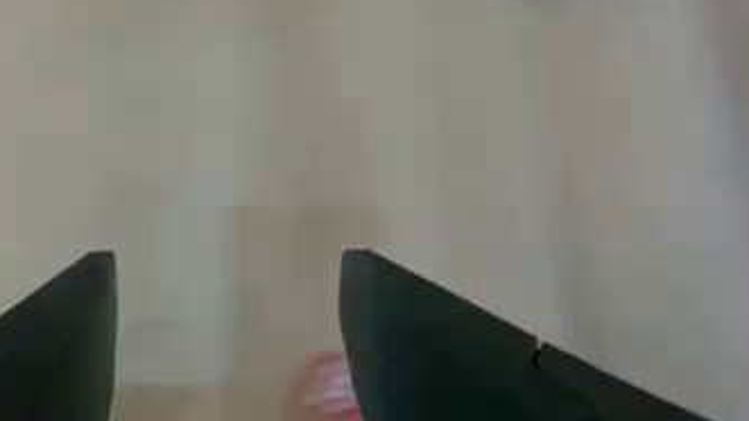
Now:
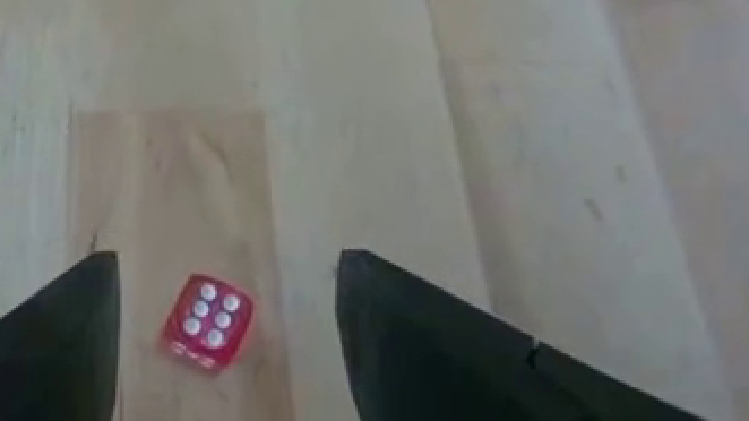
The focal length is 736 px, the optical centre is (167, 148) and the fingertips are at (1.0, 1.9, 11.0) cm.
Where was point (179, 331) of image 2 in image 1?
[309, 397]
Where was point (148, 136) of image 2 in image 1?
[285, 228]
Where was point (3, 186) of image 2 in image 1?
[174, 269]
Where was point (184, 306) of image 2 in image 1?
[312, 375]
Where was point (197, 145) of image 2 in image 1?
[325, 235]
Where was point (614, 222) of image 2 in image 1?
[704, 291]
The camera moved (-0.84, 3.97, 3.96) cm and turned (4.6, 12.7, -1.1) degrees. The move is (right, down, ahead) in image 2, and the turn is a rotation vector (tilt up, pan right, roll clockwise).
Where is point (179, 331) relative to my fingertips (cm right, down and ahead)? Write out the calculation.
Match in image 1: (309, 397)
Lens distortion: small
With the camera's turn undone = (309, 397) rotated by (-4.6, -12.7, 1.1) degrees = (140, 461)
Parallax in y = 461 - 331 = 130 px
Pixels from centre = 461 - 148 = 313 px
Depth = (focal length * move down - pixels from centre * move ahead) / parallax = (736 * 3.97 - 313 * 3.96) / 130 = (2921.92 - 1239.48) / 130 = 1682.44 / 130 = 12.9 cm
Right of the camera = (x - centre x) * depth / focal length = (179 - 167) * 12.9 / 736 = 0.2 cm
Down from the camera = (y - centre y) * depth / focal length = (331 - 148) * 12.9 / 736 = 3.2 cm
Offset = (right, down, depth) - fingertips = (0.2, 3.2, 12.9) - (1.0, 1.9, 11.0) = (-0.8, 1.3, 1.9) cm
Would closing now pinch that exact spot? no
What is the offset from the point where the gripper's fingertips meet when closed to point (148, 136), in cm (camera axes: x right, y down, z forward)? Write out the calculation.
Match in image 1: (285, 228)
Lens distortion: small
With the camera's turn undone = (285, 228) rotated by (-4.6, -12.7, 1.1) degrees = (119, 288)
Parallax in y = 288 - 136 = 152 px
Pixels from centre = 288 - 148 = 140 px
Depth = (focal length * move down - pixels from centre * move ahead) / parallax = (736 * 3.97 - 140 * 3.96) / 152 = (2921.92 - 554.4) / 152 = 2367.52 / 152 = 15.6 cm
Right of the camera = (x - centre x) * depth / focal length = (148 - 167) * 15.6 / 736 = -0.4 cm
Down from the camera = (y - centre y) * depth / focal length = (136 - 148) * 15.6 / 736 = -0.3 cm
Offset = (right, down, depth) - fingertips = (-0.4, -0.3, 15.6) - (1.0, 1.9, 11.0) = (-1.4, -2.2, 4.6) cm
Would closing now pinch that exact spot? no
